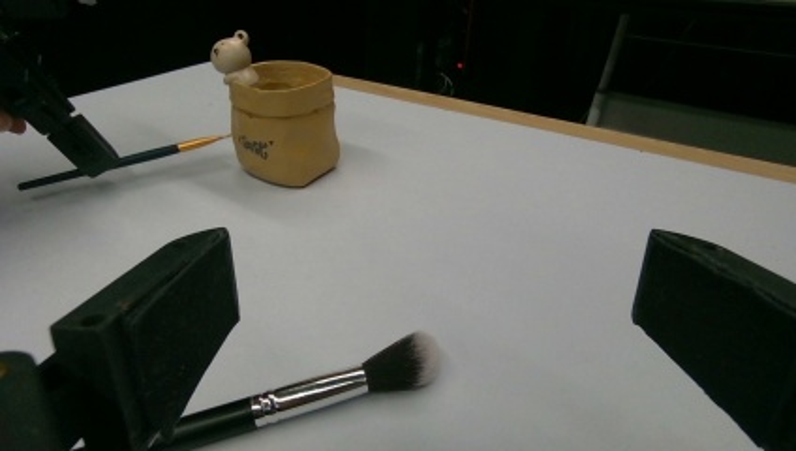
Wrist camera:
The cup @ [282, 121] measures 8 centimetres across.
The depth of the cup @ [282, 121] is 28 centimetres.
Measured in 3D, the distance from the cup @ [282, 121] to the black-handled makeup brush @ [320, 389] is 19 centimetres.
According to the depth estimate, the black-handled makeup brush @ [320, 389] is 16 centimetres from the camera.
